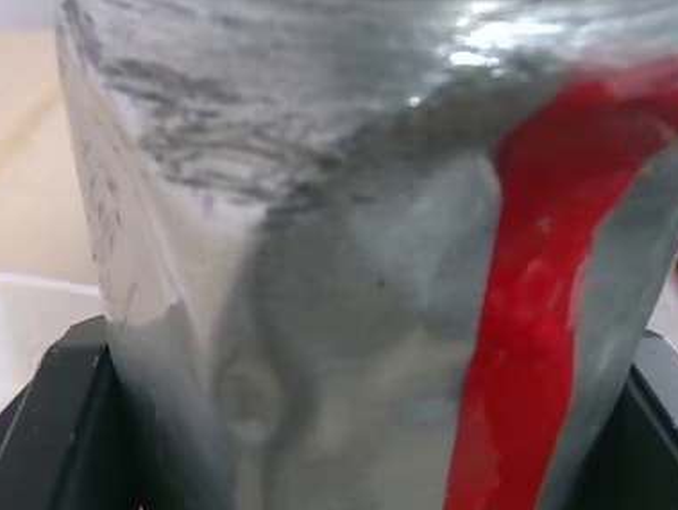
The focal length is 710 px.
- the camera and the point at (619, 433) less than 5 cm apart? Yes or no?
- no
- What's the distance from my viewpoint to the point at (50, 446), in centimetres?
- roughly 6.1 cm
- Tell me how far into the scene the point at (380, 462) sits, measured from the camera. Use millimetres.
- roughly 61 mm
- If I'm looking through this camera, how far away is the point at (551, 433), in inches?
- roughly 2.5 in
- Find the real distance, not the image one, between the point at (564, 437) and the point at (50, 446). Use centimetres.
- roughly 4.7 cm
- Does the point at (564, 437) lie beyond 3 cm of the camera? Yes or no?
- yes
